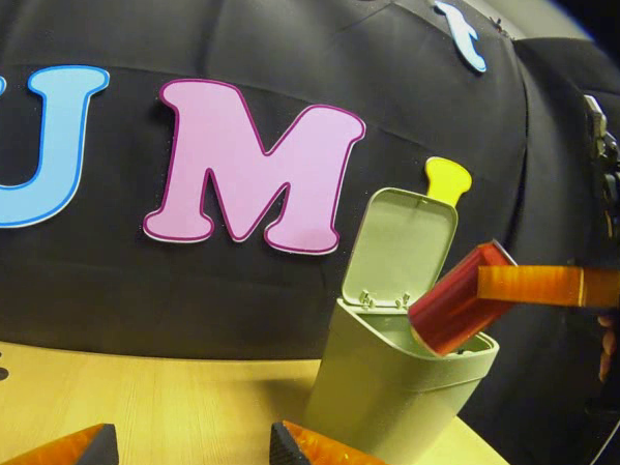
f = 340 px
Guess how far point column 288, row 47 is from the lens. Tell me briefly.
=> Point column 288, row 47 sits about 48.1 centimetres away.
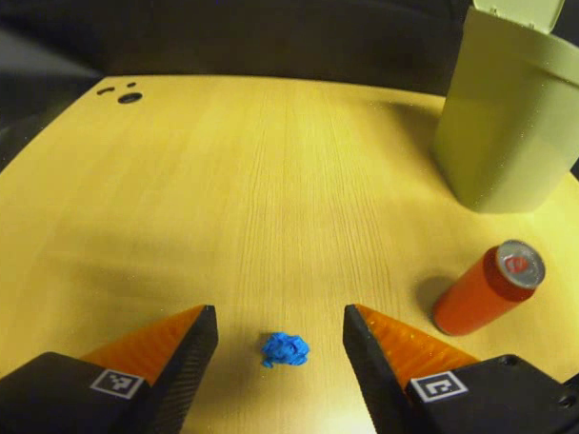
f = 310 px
Guess how far point column 393, row 280 is from the lens. Tell me briefly.
=> Point column 393, row 280 sits about 31.0 centimetres away.
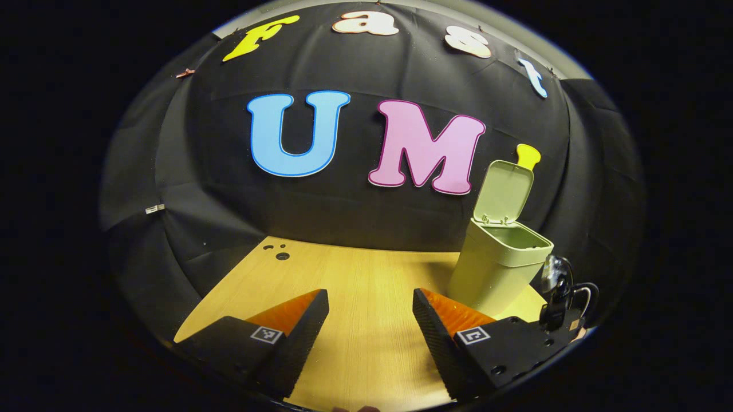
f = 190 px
Guess how far point column 295, row 172 is from the lens. Tell me briefly.
=> Point column 295, row 172 sits about 52.3 centimetres away.
